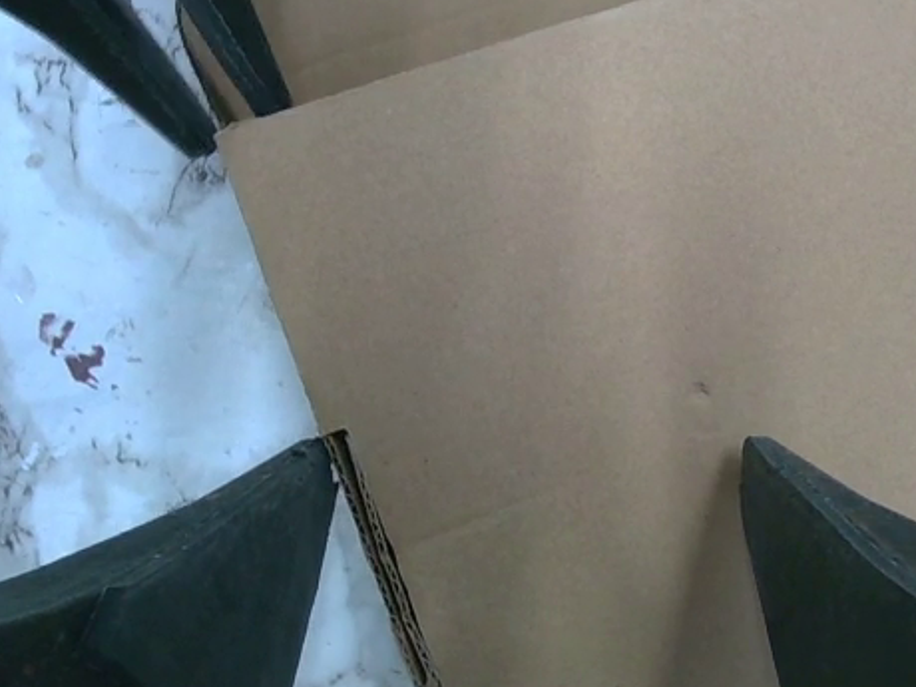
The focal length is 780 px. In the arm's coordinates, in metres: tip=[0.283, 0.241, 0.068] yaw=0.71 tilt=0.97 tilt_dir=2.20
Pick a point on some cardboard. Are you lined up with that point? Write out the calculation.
Cardboard: pixel (847, 196)
Spot straight below the gripper: (533, 458)
Error right in the picture: about 0.063 m
Error up in the picture: about 0.052 m
Picture right, in the arm's axes = (cos(yaw), sin(yaw)) = (cos(0.71), sin(0.71)) = (0.758, 0.652)
Picture up, in the arm's axes = (-sin(yaw), cos(yaw)) = (-0.652, 0.758)
Move = error right * picture right + error up * picture up = 0.063 * (0.758, 0.652) + 0.052 * (-0.652, 0.758) = (0.014, 0.080) m
Goal = tip + move = (0.283, 0.241) + (0.014, 0.080) = (0.297, 0.321) m
Length of the move = sqrt(0.014^2 + 0.080^2) = 0.081 m
Lined up (within 0.02 m)? 0.081 >= 0.02, so no
